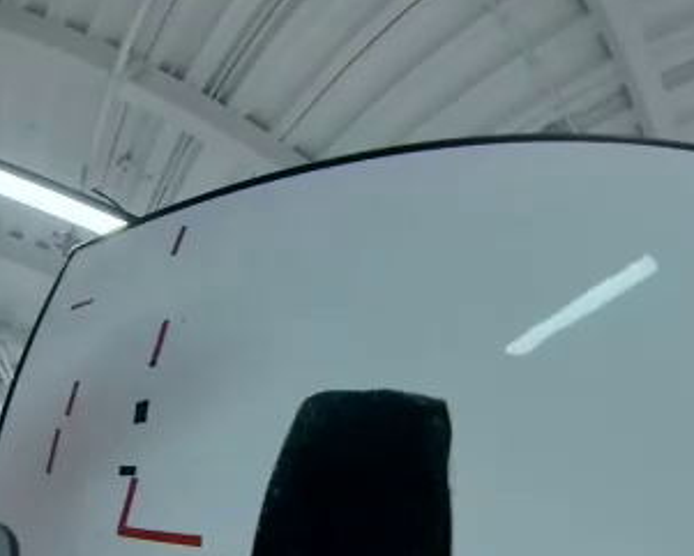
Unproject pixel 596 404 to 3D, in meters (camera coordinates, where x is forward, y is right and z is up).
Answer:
(0.235, 0.206, -0.090)

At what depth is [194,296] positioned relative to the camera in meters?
0.450

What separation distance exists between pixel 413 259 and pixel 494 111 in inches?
65.74

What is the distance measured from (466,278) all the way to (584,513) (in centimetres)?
24.1

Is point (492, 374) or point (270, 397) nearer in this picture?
point (492, 374)

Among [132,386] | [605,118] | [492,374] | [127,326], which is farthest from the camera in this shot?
[605,118]

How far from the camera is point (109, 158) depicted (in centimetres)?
187.5

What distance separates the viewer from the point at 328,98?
67.32 inches

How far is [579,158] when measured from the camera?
451mm

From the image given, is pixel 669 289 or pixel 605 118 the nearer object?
pixel 669 289

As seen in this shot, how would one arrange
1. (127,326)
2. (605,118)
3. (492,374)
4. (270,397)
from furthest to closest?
1. (605,118)
2. (127,326)
3. (270,397)
4. (492,374)

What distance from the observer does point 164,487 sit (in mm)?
280

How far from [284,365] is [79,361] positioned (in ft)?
1.192

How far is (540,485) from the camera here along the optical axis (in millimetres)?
205

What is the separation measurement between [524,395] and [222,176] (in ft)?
6.867

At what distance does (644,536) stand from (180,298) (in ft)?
1.828

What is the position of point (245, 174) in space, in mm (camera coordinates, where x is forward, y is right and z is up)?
(2022, -565, 604)

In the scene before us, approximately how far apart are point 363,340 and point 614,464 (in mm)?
245

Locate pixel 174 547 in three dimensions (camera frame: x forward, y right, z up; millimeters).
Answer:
(236, -167, -237)

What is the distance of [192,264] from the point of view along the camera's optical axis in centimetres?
49.9

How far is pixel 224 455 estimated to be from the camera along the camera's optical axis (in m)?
0.288

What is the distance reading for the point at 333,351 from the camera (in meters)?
0.334
